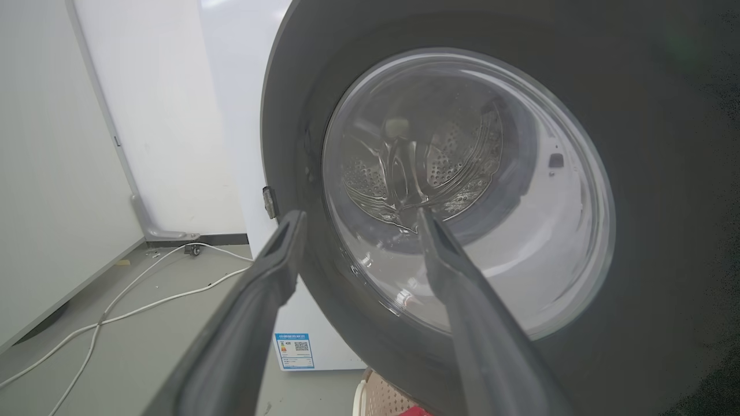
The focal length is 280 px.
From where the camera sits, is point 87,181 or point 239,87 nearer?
point 239,87

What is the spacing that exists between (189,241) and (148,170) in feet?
1.03

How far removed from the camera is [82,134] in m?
0.87

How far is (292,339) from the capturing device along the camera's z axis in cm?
57.6

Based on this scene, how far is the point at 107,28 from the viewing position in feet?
2.75

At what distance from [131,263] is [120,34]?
82.1cm

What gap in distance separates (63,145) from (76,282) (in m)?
0.42

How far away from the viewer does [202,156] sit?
1023 mm

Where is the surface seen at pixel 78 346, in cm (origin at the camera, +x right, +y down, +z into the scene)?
(-79.6, 40.7, 73.5)

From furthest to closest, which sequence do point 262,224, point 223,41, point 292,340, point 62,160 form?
point 62,160 → point 292,340 → point 262,224 → point 223,41

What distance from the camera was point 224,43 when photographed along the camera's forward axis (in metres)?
0.36

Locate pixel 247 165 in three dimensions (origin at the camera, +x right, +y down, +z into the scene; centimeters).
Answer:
(-17.9, -5.1, 42.2)

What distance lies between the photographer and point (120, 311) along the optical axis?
0.85 meters

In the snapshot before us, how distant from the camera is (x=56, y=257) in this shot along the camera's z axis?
78.2cm

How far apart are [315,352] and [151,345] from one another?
1.629ft

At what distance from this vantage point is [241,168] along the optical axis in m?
0.42

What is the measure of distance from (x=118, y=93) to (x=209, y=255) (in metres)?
0.65

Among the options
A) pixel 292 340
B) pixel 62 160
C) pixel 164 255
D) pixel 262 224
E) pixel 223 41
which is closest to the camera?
pixel 223 41

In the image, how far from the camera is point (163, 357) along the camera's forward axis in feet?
2.31

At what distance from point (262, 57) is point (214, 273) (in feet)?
2.92

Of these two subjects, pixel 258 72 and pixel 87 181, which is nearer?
pixel 258 72

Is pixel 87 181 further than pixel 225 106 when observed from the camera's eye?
Yes

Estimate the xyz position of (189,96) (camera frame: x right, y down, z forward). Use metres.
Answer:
(-0.590, -0.344, 0.929)
